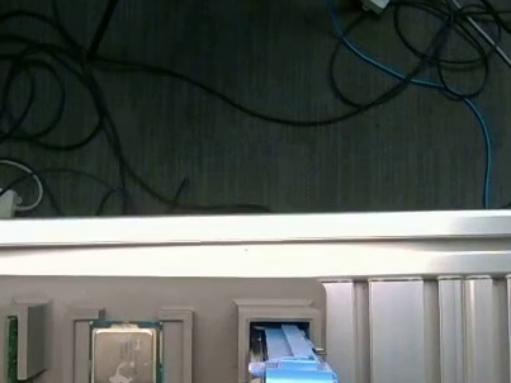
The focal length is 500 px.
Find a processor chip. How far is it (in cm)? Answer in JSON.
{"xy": [124, 348], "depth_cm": 25.1}
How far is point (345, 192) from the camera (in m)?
1.07
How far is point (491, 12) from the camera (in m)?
1.09
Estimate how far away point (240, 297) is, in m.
0.27
